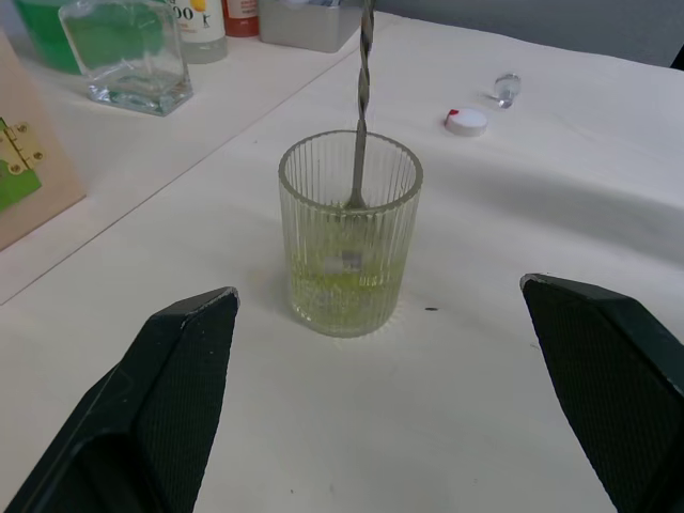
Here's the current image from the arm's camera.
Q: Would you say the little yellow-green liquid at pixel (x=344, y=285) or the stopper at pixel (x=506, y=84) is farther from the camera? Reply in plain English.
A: Of the little yellow-green liquid at pixel (x=344, y=285) and the stopper at pixel (x=506, y=84), the one farther from the camera is the stopper.
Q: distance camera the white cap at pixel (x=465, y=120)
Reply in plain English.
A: In camera coordinates, the white cap at pixel (x=465, y=120) has a depth of 40.2 centimeters.
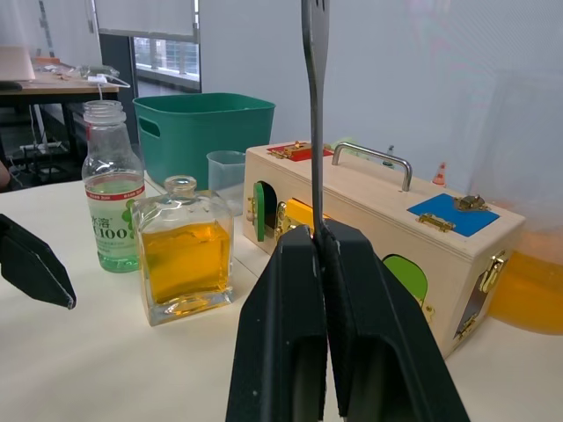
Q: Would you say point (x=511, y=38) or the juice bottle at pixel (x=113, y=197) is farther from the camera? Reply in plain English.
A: Of point (x=511, y=38) and the juice bottle at pixel (x=113, y=197), the one farther from the camera is point (x=511, y=38).
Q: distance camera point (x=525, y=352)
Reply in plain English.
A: In camera coordinates, point (x=525, y=352) has a depth of 34.4 centimeters.
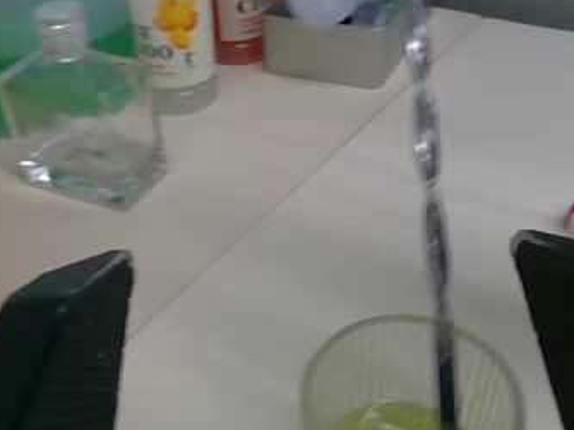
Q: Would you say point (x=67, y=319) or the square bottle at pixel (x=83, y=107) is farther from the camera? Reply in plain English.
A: Of point (x=67, y=319) and the square bottle at pixel (x=83, y=107), the one farther from the camera is the square bottle at pixel (x=83, y=107).
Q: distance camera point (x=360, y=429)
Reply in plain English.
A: In camera coordinates, point (x=360, y=429) has a depth of 24.5 centimeters.
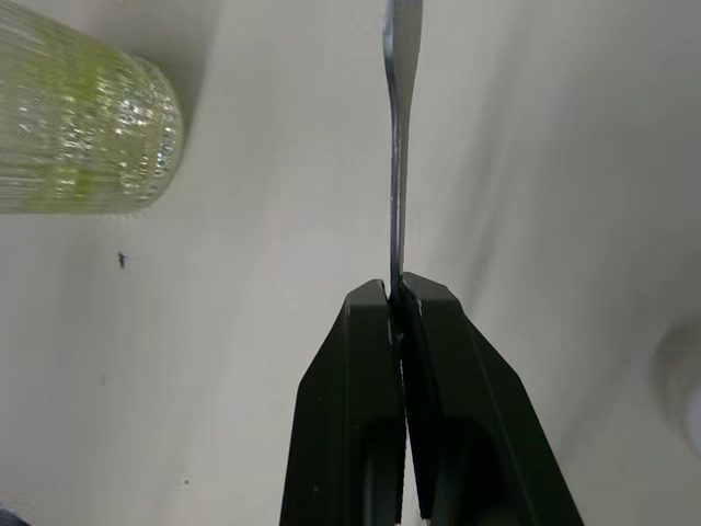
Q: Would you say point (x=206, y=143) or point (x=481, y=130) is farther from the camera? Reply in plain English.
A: Of point (x=206, y=143) and point (x=481, y=130), the one farther from the camera is point (x=206, y=143).
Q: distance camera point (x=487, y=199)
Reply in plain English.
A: In camera coordinates, point (x=487, y=199) has a depth of 14.2 centimeters.
